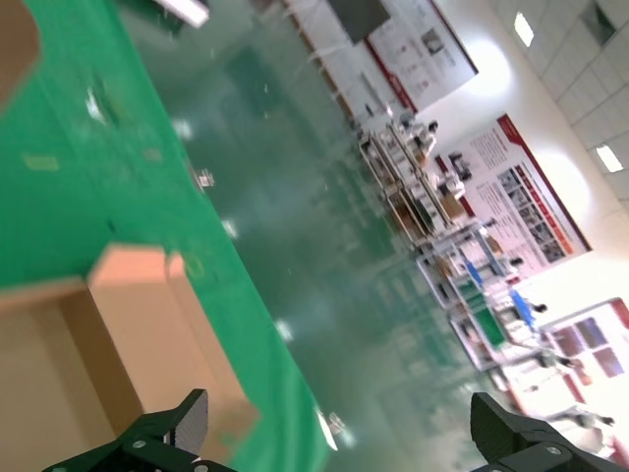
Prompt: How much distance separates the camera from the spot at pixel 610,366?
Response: 5153 millimetres

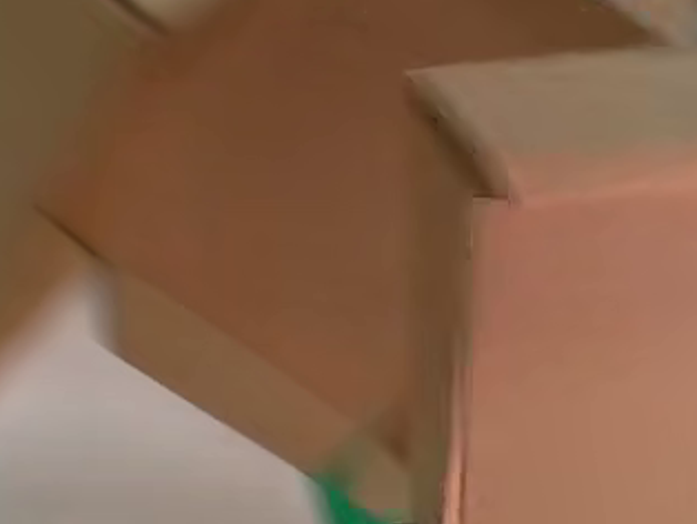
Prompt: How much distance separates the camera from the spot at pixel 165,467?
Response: 413 millimetres

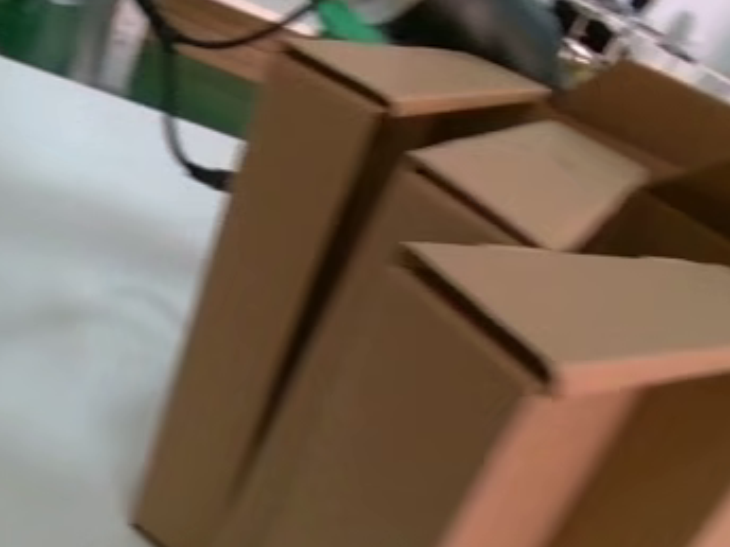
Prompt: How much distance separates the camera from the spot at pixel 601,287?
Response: 222 millimetres

